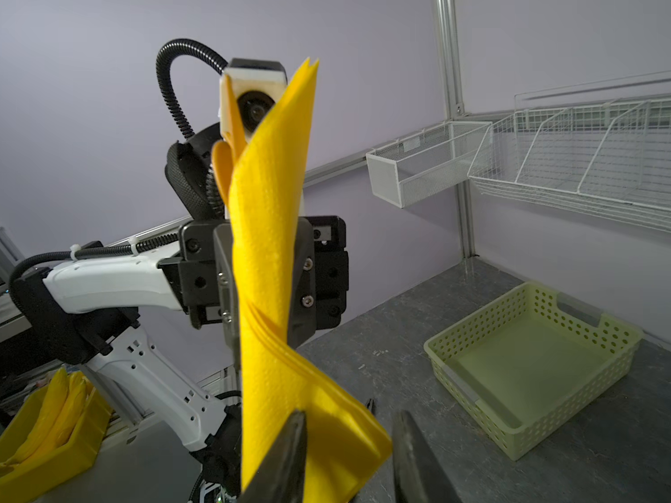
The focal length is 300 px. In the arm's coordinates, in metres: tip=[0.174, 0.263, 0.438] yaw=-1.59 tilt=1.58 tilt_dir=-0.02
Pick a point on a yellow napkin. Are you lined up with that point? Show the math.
Yellow napkin: pixel (333, 468)
Spot straight below the gripper: (345, 427)
Error right in the image ≈ -0.006 m
Error up in the image ≈ -0.008 m
Image right, in the arm's axes = (cos(yaw), sin(yaw)) = (cos(-1.59), sin(-1.59)) = (-0.019, -1.000)
Image up, in the arm's axes = (-sin(yaw), cos(yaw)) = (1.000, -0.019)
Move = error right · image right + error up · image up = -0.006 · (-0.019, -1.000) + (-0.008) · (1.000, -0.019) = (-0.008, 0.006) m
Target = tip + move = (0.174, 0.263) + (-0.008, 0.006) = (0.166, 0.269) m
Distance to move = √((-0.008)² + 0.006²) = 0.010 m
Lined up (within 0.02 m)? 0.010 < 0.02, so yes
